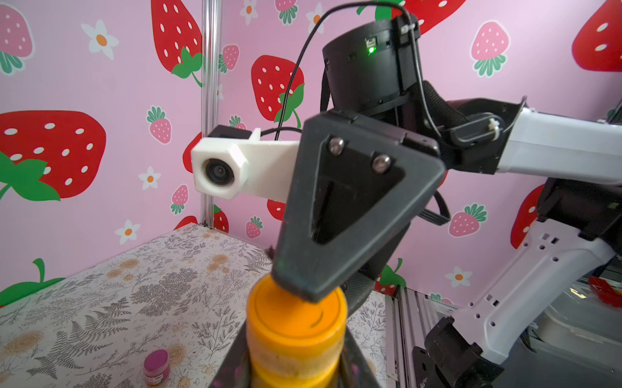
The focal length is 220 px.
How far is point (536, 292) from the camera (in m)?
0.291
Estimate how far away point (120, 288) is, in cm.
48.5
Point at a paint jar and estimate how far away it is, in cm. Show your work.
Position in the image: (294, 330)
Edges: (246, 330), (345, 332)
Size in the image = √((345 - 246)² + (332 - 330)²) = 99 px
Physical size ≈ 2.9 cm
Distance = focal length · physical size / size in the image = 220 · 2.9 / 99 = 6.4 cm
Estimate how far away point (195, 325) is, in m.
0.433
